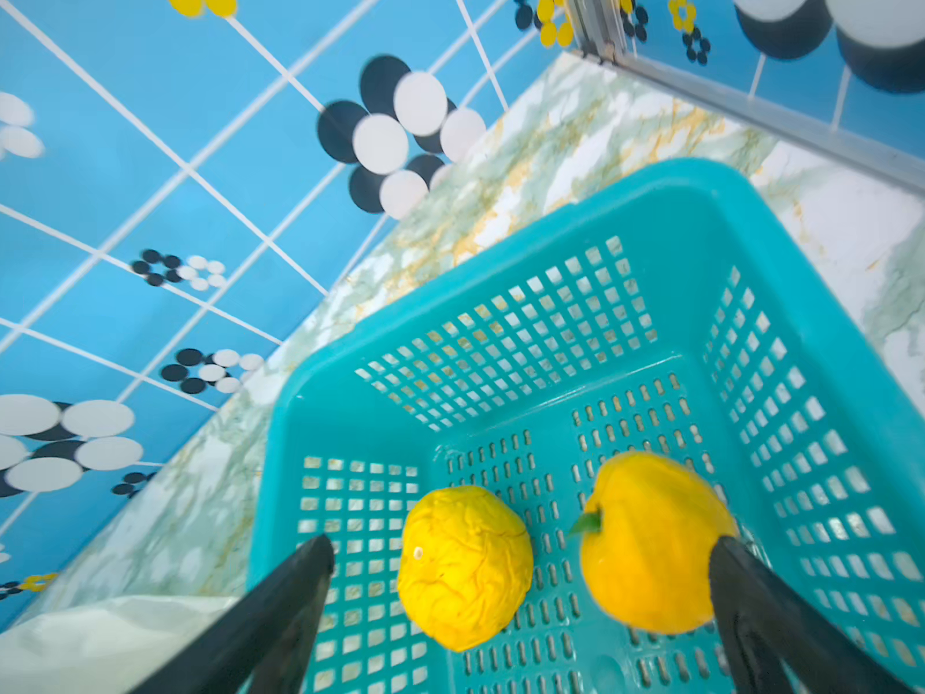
remaining TCP advance to the teal basket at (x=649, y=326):
5.3 in
Vertical direction from the gripper's centerline to the fruit at (x=464, y=576) in wrist view:
down
the fruit at (x=464, y=576) left/right of gripper:
left
sideways move to the teal basket:
3.0 in right
